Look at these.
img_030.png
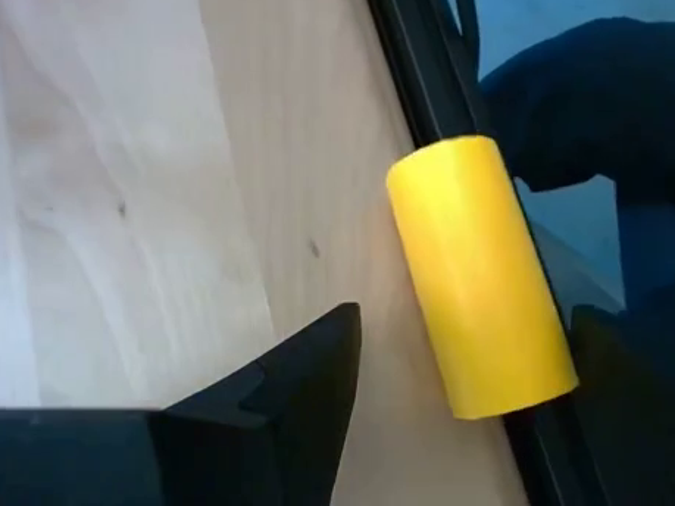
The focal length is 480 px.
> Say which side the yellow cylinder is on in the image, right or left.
Right.
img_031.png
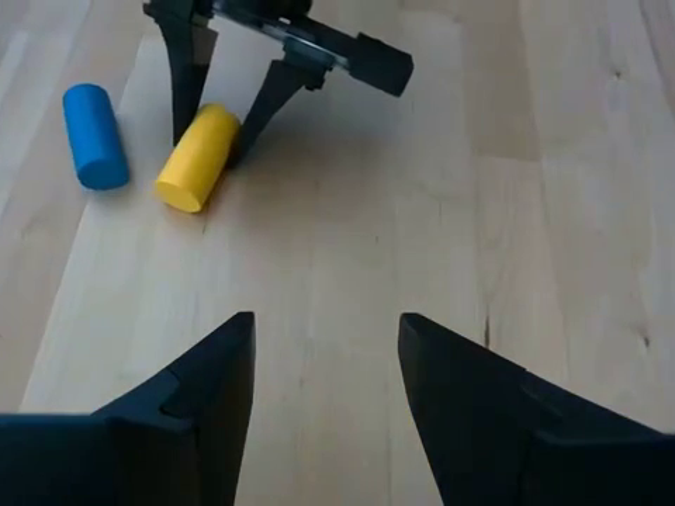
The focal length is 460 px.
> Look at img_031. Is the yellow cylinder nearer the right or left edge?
Left.
